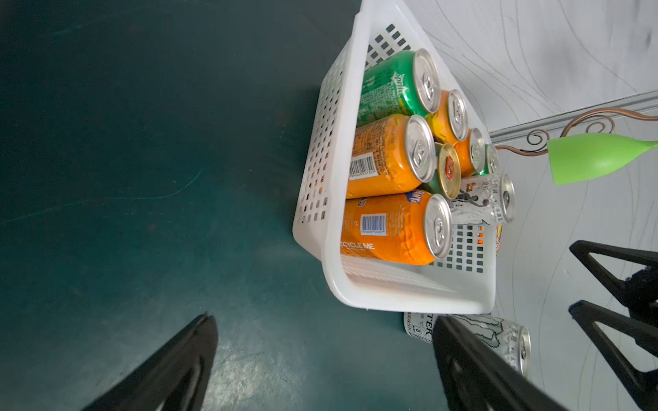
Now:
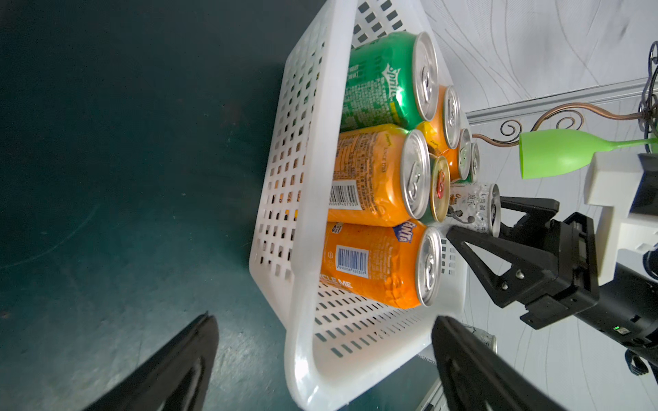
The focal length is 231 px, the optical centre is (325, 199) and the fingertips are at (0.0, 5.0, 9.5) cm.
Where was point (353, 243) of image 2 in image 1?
[374, 210]
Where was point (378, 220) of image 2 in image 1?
[391, 184]
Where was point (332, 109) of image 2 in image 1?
[351, 101]
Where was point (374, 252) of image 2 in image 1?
[390, 214]
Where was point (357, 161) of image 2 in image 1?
[373, 138]
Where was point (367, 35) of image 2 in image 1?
[383, 58]
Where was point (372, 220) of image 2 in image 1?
[387, 186]
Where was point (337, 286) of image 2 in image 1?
[362, 250]
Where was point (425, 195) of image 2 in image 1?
[432, 168]
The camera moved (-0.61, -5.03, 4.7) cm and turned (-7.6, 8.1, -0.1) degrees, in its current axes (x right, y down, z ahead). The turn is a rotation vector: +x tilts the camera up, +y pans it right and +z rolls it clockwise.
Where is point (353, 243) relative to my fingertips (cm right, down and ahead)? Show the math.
Same point in image 1: (374, 210)
Lens distortion: small
With the camera's turn undone = (374, 210) rotated by (7.6, -8.1, 0.1) degrees = (341, 179)
Shift in y = 179 - 243 = -64 px
Pixels from centre = 179 - 199 = -20 px
Depth = (focal length * move down - pixels from centre * move ahead) / shift = (231 * (-5.03) - (-20) * 4.7) / (-64) = (-1161.93 - (-94)) / (-64) = -1067.93 / (-64) = 16.7 cm
Right of the camera: about 2.0 cm
Down from the camera: about 3.0 cm
Offset = (right, down, depth) - fingertips = (2.0, 3.0, 16.7) - (0.0, 5.0, 9.5) = (2.0, -2.0, 7.2) cm
Is that point where the fingertips would close? no
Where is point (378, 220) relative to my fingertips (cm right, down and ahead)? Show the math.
Same point in image 1: (391, 184)
Lens distortion: small
With the camera's turn undone = (391, 184) rotated by (7.6, -8.1, 0.1) degrees = (358, 154)
Shift in y = 154 - 220 = -66 px
Pixels from centre = 154 - 199 = -45 px
Depth = (focal length * move down - pixels from centre * move ahead) / shift = (231 * (-5.03) - (-45) * 4.7) / (-66) = (-1161.93 - (-211.5)) / (-66) = -950.43 / (-66) = 14.4 cm
Right of the camera = (x - centre x) * depth / focal length = (378 - 325) * 14.4 / 231 = 3.3 cm
Down from the camera = (y - centre y) * depth / focal length = (220 - 199) * 14.4 / 231 = 1.3 cm
Offset = (right, down, depth) - fingertips = (3.3, 1.3, 14.4) - (0.0, 5.0, 9.5) = (3.3, -3.7, 4.9) cm
Is that point where the fingertips would close? no
